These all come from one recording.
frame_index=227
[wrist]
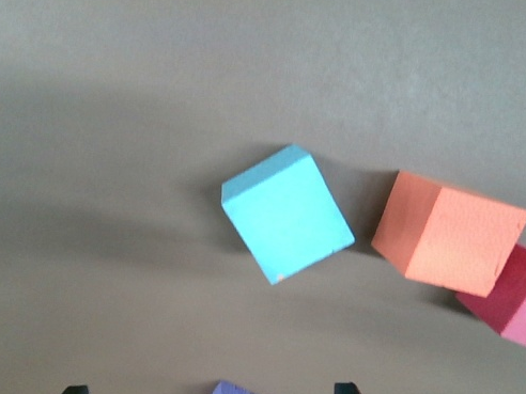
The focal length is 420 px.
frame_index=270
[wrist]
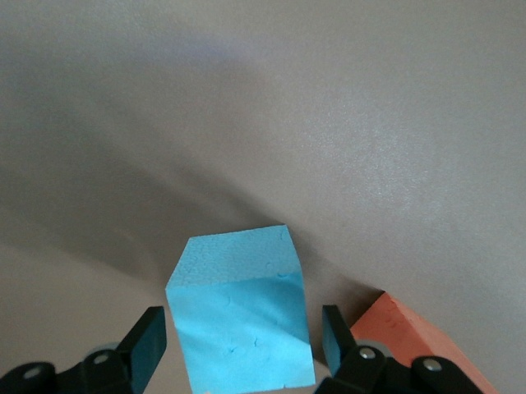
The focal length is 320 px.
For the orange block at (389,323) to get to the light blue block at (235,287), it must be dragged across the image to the left.
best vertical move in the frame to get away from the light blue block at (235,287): down
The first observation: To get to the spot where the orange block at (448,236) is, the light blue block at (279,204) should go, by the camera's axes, 103 mm to the right, 19 mm down and 6 mm forward.
